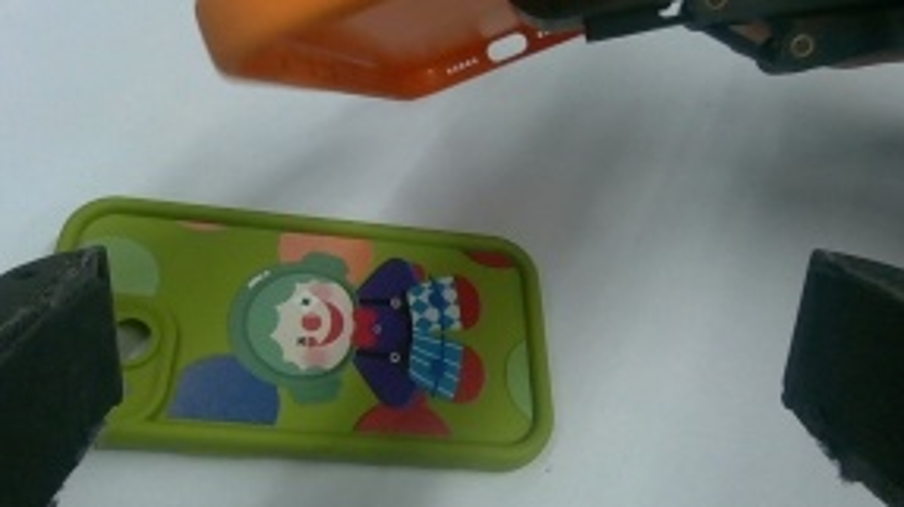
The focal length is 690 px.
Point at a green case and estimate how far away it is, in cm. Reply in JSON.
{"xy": [332, 341], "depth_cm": 20.5}
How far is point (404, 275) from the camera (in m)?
0.22
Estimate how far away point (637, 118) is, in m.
0.29
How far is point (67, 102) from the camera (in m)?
0.25
